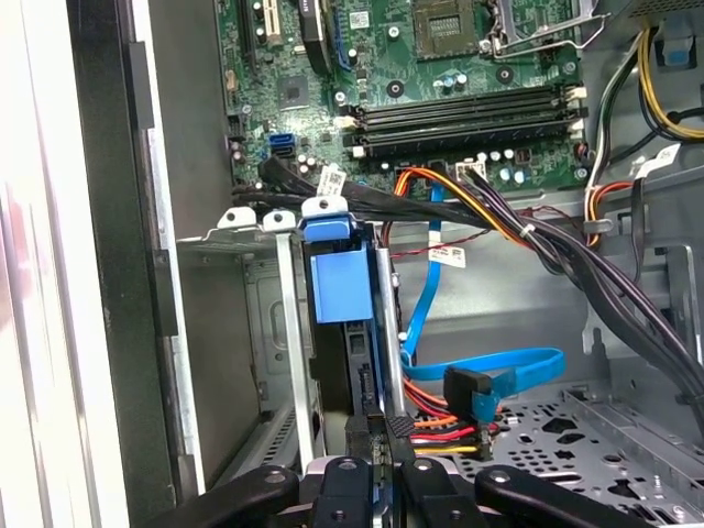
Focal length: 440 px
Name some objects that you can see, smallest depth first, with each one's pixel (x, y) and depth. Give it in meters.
1. black cable bundle: [616, 299]; 0.202 m
2. black cable bundle: [637, 198]; 0.232 m
3. yellow cable: [481, 209]; 0.247 m
4. black cable bundle: [284, 188]; 0.257 m
5. yellow cable: [592, 241]; 0.271 m
6. yellow cable: [644, 51]; 0.274 m
7. black RAM slot: [444, 139]; 0.277 m
8. black cable bundle: [608, 105]; 0.290 m
9. CPU socket: [442, 28]; 0.299 m
10. black cable bundle: [675, 117]; 0.299 m
11. black RAM slot: [246, 35]; 0.302 m
12. green motherboard: [386, 54]; 0.303 m

